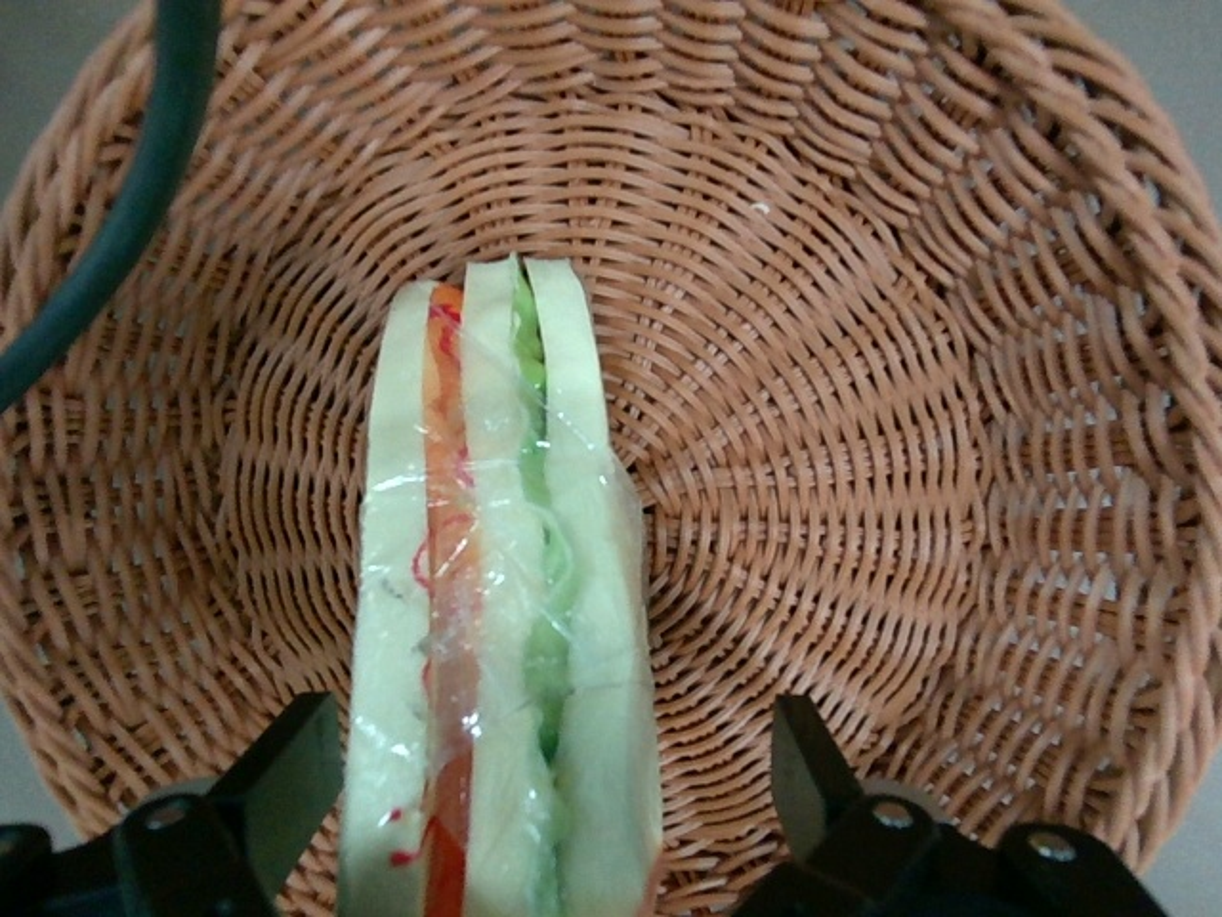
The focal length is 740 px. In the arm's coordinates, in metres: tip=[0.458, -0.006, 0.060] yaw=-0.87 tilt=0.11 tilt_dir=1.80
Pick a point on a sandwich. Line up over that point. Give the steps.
Sandwich: at (501, 633)
Where the gripper would land: (561, 705)
Gap right in the image ≈ -0.003 m
Gap up in the image ≈ 0.029 m
Image right, in the arm's axes = (cos(yaw), sin(yaw)) = (cos(-0.87), sin(-0.87)) = (0.645, -0.764)
Image up, in the arm's axes = (-sin(yaw), cos(yaw)) = (0.764, 0.645)
Move = gap right · image right + gap up · image up = -0.003 · (0.645, -0.764) + 0.029 · (0.764, 0.645) = (0.020, 0.021) m
New position = tip + move = (0.458, -0.006) + (0.020, 0.021) = (0.478, 0.015) m
Length of the move = √(0.020² + 0.021²) = 0.029 m
Already lined up (within 0.02 m)? 0.029 ≥ 0.02, so no
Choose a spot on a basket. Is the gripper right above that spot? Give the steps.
Basket: at (917, 383)
Where the gripper would land: (561, 705)
Gap right in the image ≈ 0.088 m
Gap up in the image ≈ 0.070 m
Image right, in the arm's axes = (cos(yaw), sin(yaw)) = (cos(-0.87), sin(-0.87)) = (0.645, -0.764)
Image up, in the arm's axes = (-sin(yaw), cos(yaw)) = (0.764, 0.645)
Move = gap right · image right + gap up · image up = 0.088 · (0.645, -0.764) + 0.070 · (0.764, 0.645) = (0.110, -0.022) m
New position = tip + move = (0.458, -0.006) + (0.110, -0.022) = (0.568, -0.028) m
Length of the move = √(0.110² + (-0.022)²) = 0.112 m
Lined up (within 0.02 m)? 0.112 ≥ 0.02, so no
